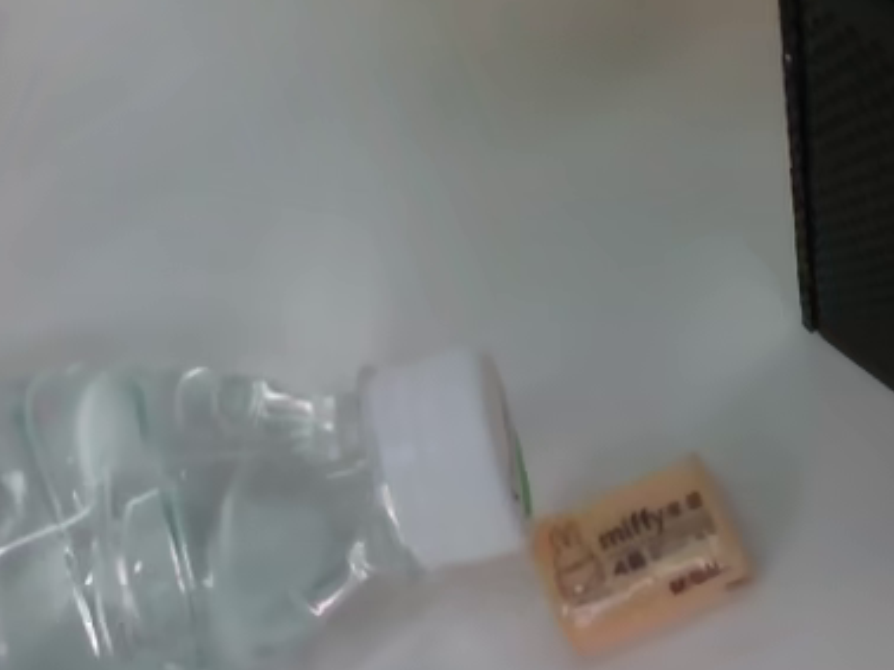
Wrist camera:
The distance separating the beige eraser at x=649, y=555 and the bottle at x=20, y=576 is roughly 0.094 m.
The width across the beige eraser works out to 0.031 m.
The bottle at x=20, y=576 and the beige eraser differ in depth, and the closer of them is the bottle.
